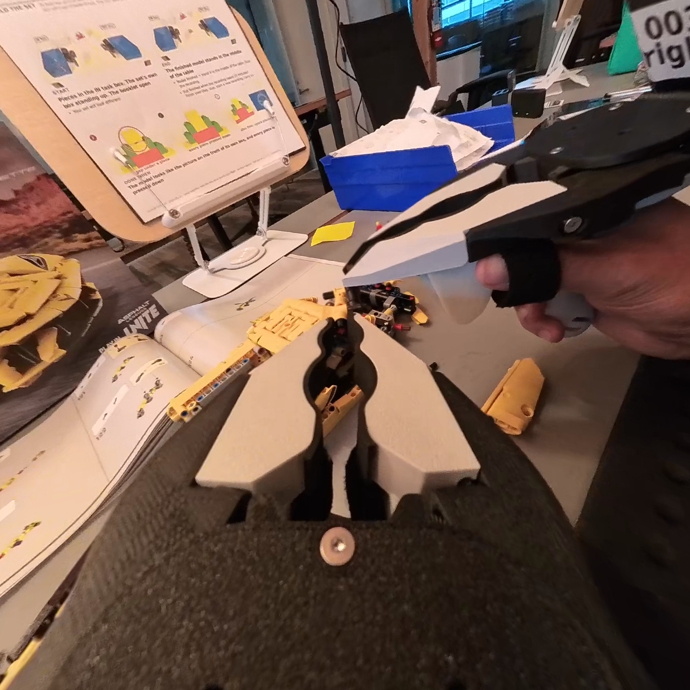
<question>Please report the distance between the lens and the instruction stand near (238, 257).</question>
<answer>About 55.4 centimetres.</answer>
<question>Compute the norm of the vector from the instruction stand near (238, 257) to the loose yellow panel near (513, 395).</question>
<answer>About 51.7 centimetres.</answer>
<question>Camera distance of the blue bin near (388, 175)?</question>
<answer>About 50.2 centimetres.</answer>
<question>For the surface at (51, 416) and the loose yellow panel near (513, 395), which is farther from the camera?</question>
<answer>The surface at (51, 416).</answer>
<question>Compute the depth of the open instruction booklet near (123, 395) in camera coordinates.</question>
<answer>About 29.8 centimetres.</answer>
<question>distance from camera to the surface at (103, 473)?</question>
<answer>About 25.6 centimetres.</answer>
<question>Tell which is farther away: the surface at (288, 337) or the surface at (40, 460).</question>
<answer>The surface at (40, 460).</answer>
